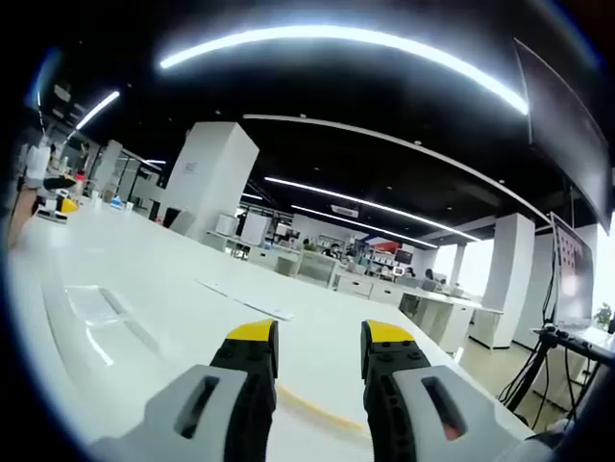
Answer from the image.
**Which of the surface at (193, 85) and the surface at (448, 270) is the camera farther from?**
the surface at (448, 270)

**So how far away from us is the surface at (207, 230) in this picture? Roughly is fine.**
about 9 feet

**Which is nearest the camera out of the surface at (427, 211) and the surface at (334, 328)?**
the surface at (334, 328)

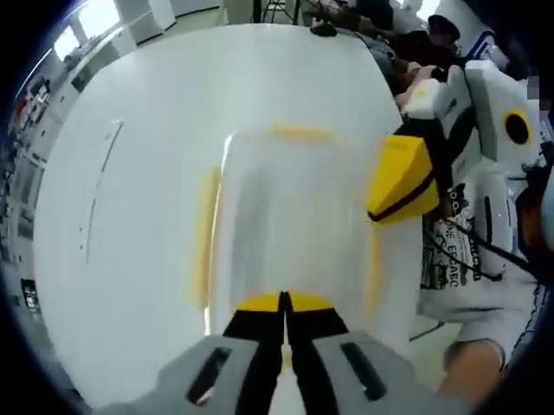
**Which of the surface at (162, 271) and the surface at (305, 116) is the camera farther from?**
the surface at (305, 116)

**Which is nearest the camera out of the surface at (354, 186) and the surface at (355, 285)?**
the surface at (355, 285)

